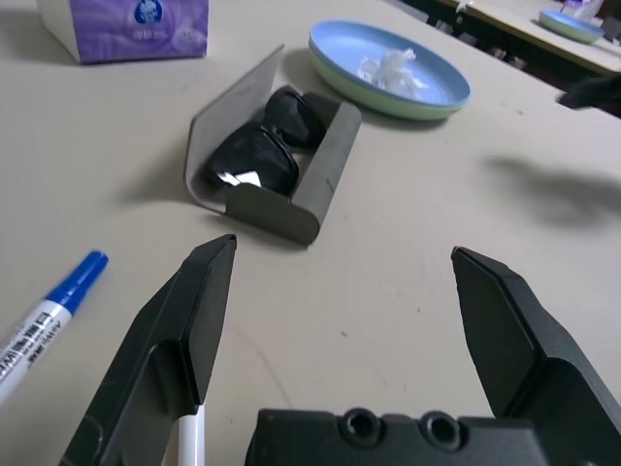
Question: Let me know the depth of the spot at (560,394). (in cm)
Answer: Roughly 7.5 cm.

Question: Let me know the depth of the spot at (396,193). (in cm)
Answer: Roughly 30.4 cm.

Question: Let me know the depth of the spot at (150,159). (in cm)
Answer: Roughly 25.6 cm.

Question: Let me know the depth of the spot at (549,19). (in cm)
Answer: Roughly 137.4 cm.

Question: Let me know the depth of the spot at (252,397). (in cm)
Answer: Roughly 16.6 cm.

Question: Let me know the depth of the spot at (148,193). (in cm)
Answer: Roughly 23.4 cm.

